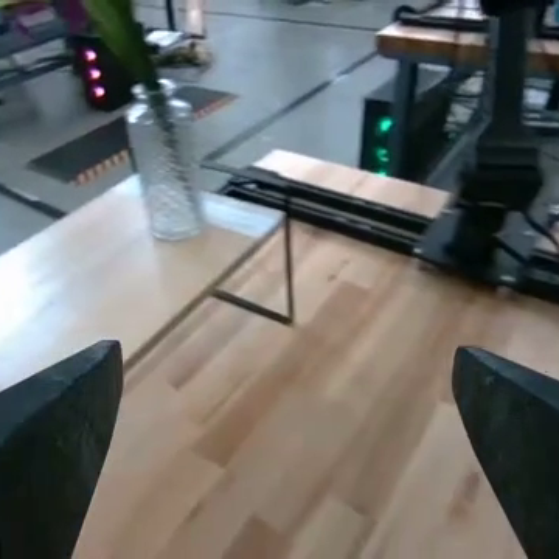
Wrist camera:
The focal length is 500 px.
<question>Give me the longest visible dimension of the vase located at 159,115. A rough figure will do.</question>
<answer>About 5 inches, I think.</answer>
